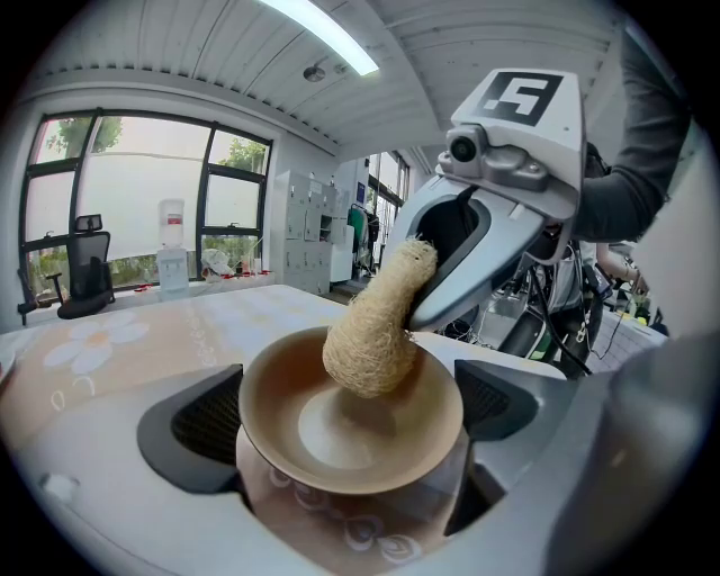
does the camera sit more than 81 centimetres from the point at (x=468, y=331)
Yes
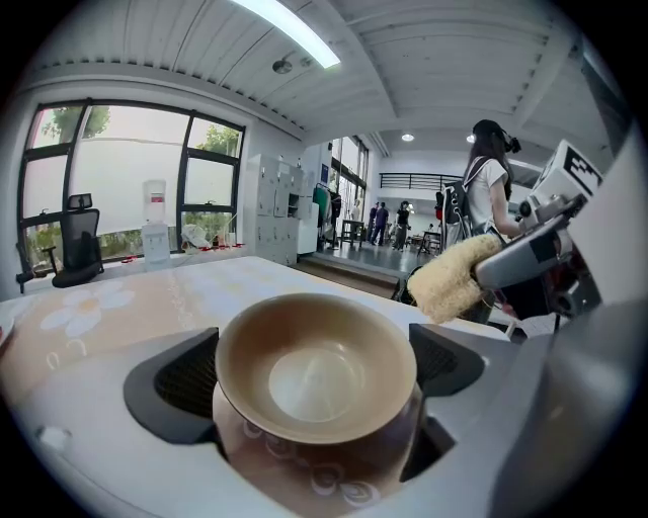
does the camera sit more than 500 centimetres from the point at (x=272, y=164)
No
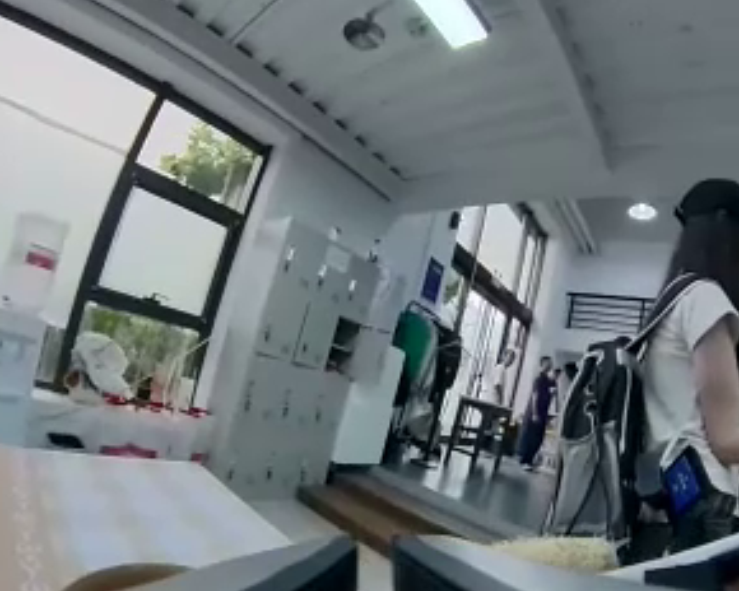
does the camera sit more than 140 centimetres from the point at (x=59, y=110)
Yes
